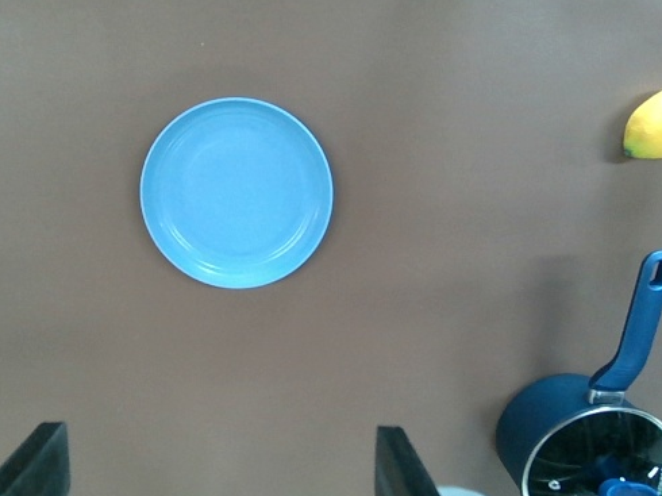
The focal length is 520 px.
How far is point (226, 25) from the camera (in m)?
0.519
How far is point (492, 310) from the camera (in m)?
0.600
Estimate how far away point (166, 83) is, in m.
0.533
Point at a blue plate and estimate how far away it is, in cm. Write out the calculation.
Position in the image: (235, 177)
Edges: (141, 192), (331, 192)
Size in pixels = 331 − 141 = 190 px
Physical size ≈ 20.0 cm
Distance = focal length × physical size ÷ size in pixels = 520 × 20.0 ÷ 190 = 54.7 cm
